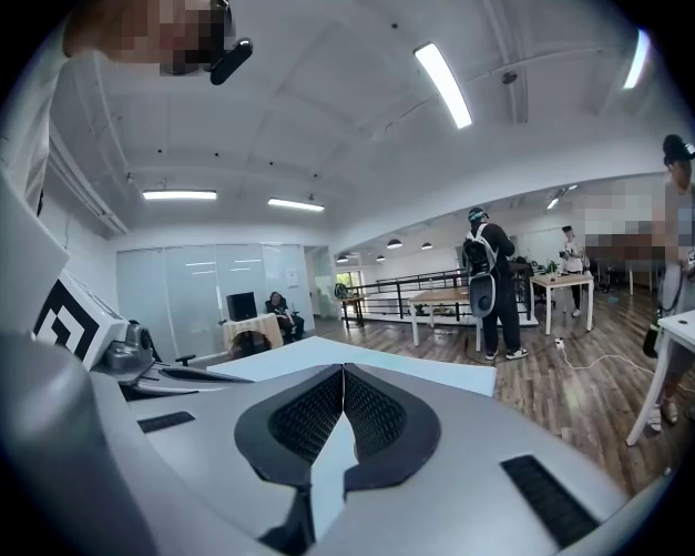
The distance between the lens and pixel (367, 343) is 2.82 m.
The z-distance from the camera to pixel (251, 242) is 3.45 m.
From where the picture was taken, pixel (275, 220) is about 3.84 m away.
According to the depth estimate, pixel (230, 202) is 3.18 m from the camera.
